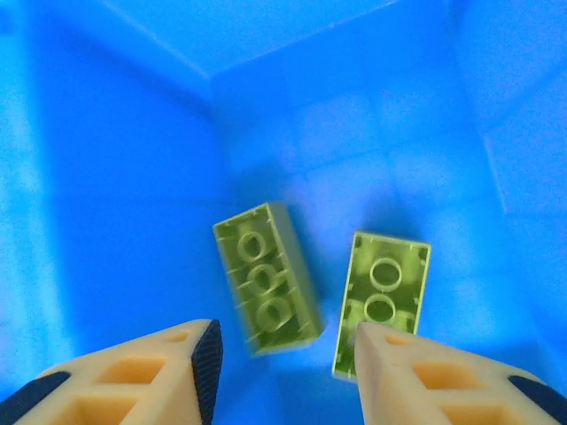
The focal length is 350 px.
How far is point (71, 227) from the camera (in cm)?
9.7
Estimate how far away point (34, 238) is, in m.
0.092
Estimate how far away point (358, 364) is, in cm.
9.2
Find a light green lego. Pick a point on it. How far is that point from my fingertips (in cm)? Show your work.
Where the fingertips would meet: pixel (286, 336), depth ≈ 9.4 cm
Light green lego: pixel (259, 245), depth ≈ 16.5 cm
Forward = object depth − fingertip depth = 16.5 − 9.4 = 7.1 cm
Right of the fingertips ≈ -1.2 cm
Down from the fingertips ≈ -1.8 cm
Total distance = √(forward² + right² + down²) = √(7.1² + (-1.2)² + (-1.8)²) = 7.4 cm
